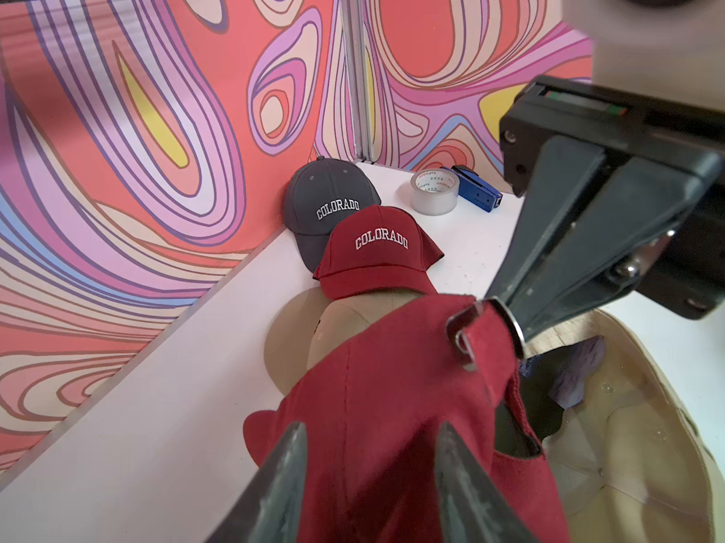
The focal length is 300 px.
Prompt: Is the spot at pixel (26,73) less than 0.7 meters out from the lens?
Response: yes

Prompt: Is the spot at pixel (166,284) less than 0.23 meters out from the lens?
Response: no

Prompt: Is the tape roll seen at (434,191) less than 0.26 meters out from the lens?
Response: no

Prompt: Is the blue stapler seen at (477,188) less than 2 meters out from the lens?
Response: yes

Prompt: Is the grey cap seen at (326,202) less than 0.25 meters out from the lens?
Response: no

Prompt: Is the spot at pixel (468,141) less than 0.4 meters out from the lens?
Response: no

